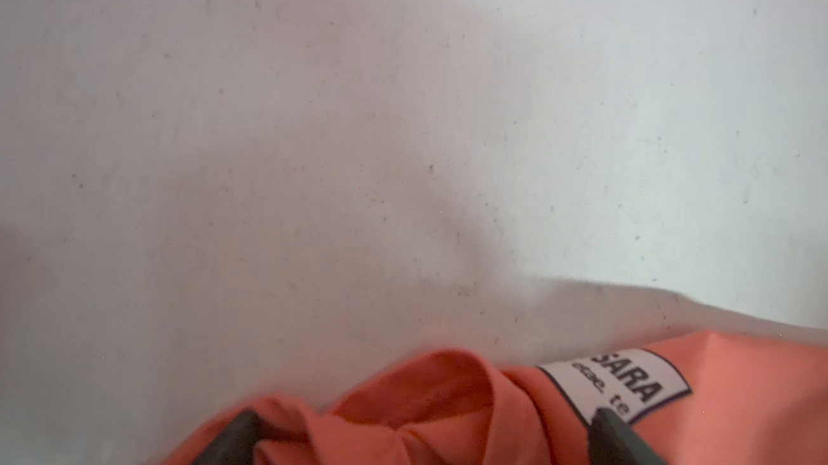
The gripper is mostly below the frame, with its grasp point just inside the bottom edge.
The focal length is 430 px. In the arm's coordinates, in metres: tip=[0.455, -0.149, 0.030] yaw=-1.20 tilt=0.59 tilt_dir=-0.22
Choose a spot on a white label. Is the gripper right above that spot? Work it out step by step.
White label: pixel (623, 387)
Spot straight below the gripper: (420, 441)
Error right in the image ~ 0.057 m
Error up in the image ~ 0.004 m
Image right, in the arm's axes = (cos(yaw), sin(yaw)) = (cos(-1.20), sin(-1.20)) = (0.362, -0.932)
Image up, in the arm's axes = (-sin(yaw), cos(yaw)) = (0.932, 0.362)
Move = error right * image right + error up * image up = 0.057 * (0.362, -0.932) + 0.004 * (0.932, 0.362) = (0.024, -0.052) m
Goal = tip + move = (0.455, -0.149) + (0.024, -0.052) = (0.479, -0.201) m
Length of the move = sqrt(0.024**2 + (-0.052)**2) = 0.057 m
Lined up (within 0.02 m)? 0.057 >= 0.02, so no
